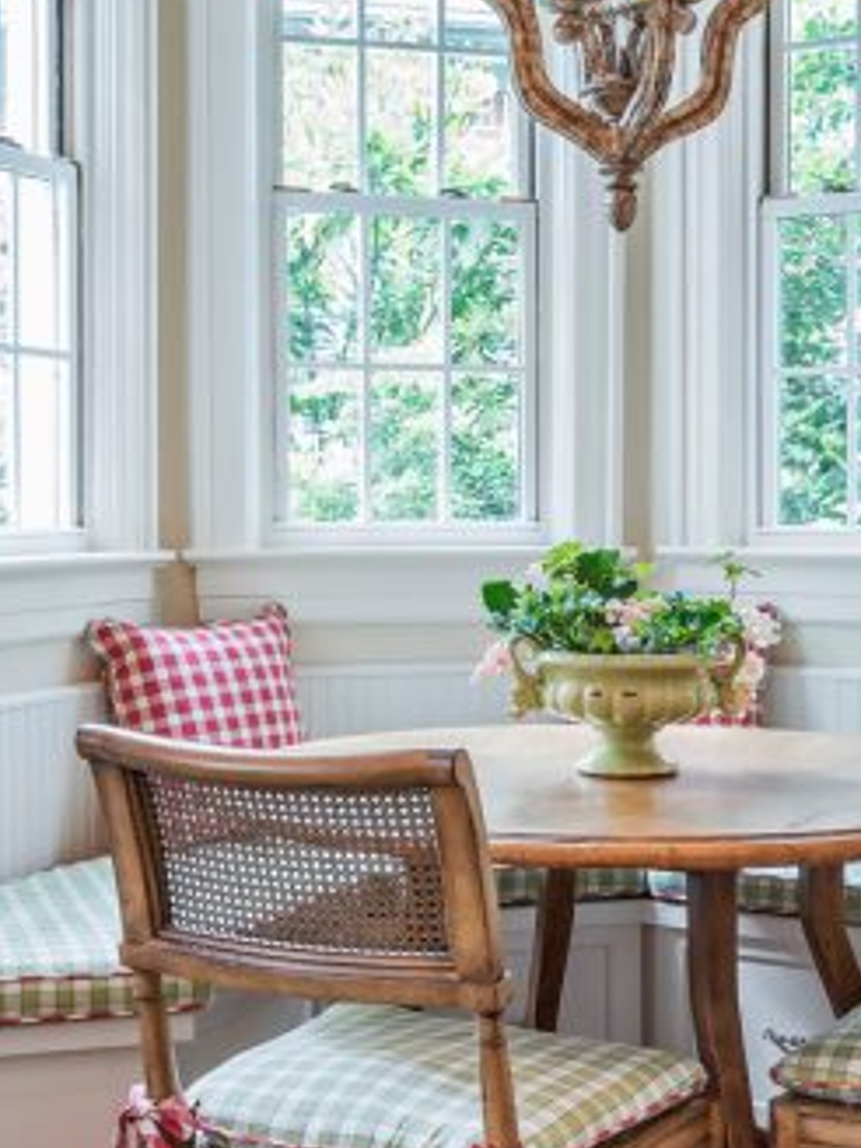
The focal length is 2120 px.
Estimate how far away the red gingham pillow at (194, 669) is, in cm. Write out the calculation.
Edges: (96, 677), (295, 677)
Physical size ≈ 33.5 cm
Size in pixels = 295 − 96 = 199 px
Distance from the camera = focal length × physical size / size in pixels = 2120 × 33.5 / 199 = 356.9 cm
